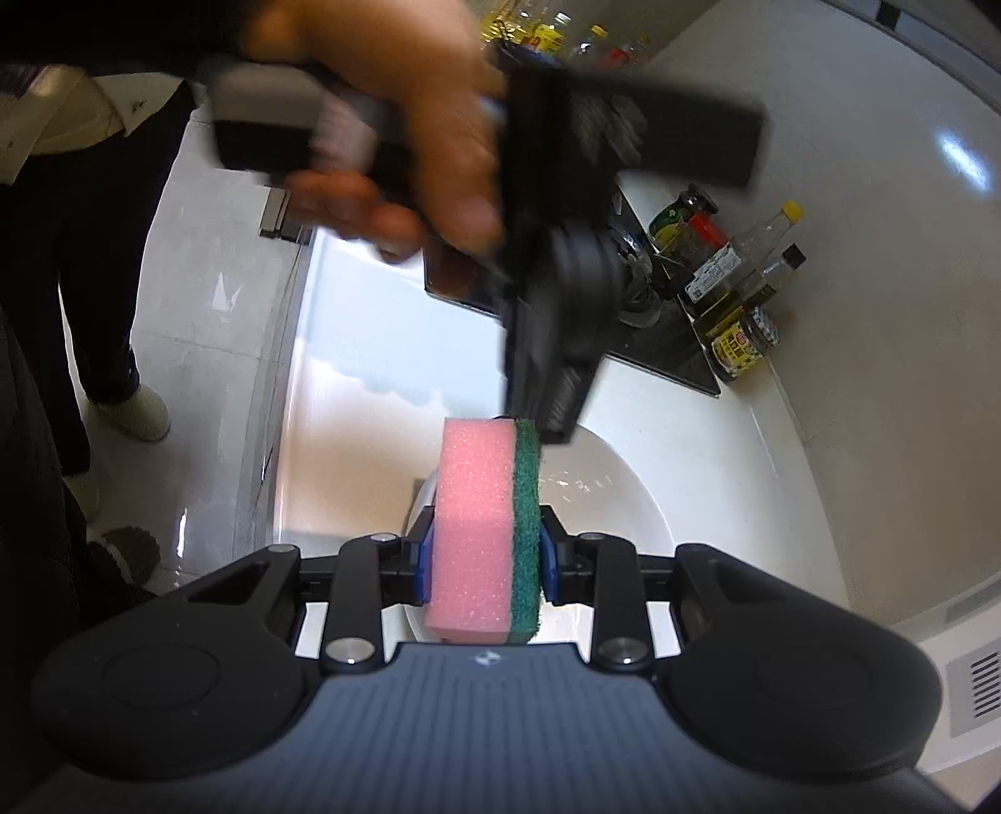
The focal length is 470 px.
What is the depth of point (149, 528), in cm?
83.4
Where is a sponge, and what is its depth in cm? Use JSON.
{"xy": [485, 563], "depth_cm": 11.7}
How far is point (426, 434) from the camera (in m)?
0.282
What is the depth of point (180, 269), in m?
1.173
